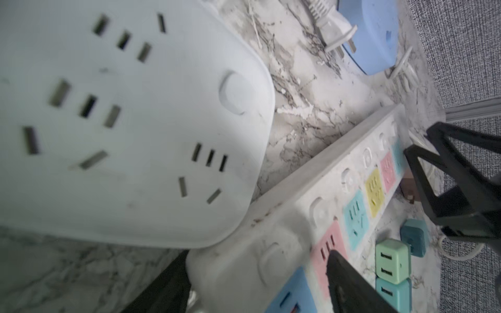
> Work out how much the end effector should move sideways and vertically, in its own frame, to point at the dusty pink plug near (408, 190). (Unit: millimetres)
right 249; down 83
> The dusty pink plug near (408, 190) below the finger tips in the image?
No.
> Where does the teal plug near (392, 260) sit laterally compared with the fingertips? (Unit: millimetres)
right 168
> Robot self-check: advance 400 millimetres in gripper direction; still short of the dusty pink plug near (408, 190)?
No.
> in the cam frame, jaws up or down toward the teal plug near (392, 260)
down
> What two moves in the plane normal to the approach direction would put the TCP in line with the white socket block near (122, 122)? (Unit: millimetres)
left 44; up 72
